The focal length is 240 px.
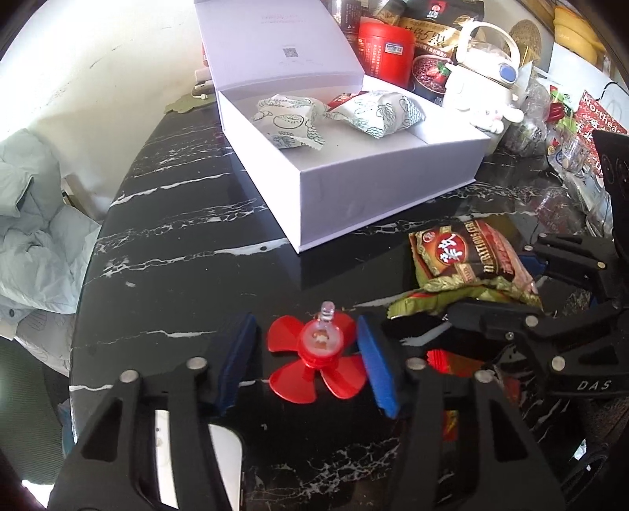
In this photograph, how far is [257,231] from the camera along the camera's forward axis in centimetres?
16.8

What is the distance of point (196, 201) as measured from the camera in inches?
7.48

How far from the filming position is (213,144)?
0.253 meters

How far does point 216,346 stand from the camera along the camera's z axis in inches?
3.29

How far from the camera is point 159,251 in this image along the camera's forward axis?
0.157 metres

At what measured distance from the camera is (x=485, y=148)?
18.3 cm

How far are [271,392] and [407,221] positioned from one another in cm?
15.3

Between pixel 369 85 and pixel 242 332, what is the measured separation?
369 mm

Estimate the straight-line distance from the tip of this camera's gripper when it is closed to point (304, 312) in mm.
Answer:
2

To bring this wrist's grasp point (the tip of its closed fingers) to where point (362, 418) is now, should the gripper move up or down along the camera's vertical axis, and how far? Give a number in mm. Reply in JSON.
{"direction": "down", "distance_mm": 48}

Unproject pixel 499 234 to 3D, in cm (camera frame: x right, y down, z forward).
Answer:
(11.0, -1.0, 10.6)

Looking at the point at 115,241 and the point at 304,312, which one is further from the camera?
the point at 115,241

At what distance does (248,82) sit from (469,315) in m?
0.320

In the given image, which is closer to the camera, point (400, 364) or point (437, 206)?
point (400, 364)

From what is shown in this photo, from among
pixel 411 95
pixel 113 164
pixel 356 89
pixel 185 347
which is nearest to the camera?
pixel 185 347

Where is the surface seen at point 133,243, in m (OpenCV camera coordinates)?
(-0.142, -0.006, 0.161)

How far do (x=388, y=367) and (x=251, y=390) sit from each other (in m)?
0.071

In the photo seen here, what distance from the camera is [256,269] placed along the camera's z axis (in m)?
0.149

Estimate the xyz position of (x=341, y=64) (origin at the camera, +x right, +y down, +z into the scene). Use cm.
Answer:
(5.1, -27.6, 27.6)

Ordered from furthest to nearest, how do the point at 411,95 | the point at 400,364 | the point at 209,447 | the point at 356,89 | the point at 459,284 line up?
the point at 356,89 > the point at 411,95 > the point at 459,284 > the point at 400,364 > the point at 209,447

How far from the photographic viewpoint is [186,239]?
0.164 metres

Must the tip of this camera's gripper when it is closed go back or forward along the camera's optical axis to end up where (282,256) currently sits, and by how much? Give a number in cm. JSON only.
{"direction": "forward", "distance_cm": 2.5}

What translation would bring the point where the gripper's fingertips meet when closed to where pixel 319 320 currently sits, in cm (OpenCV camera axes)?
(0.6, -0.6, -3.2)

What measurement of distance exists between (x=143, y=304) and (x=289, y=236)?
11.1 centimetres

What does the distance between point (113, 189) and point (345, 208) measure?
76.7cm

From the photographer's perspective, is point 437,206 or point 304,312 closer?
point 304,312

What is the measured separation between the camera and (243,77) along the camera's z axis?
0.235 metres
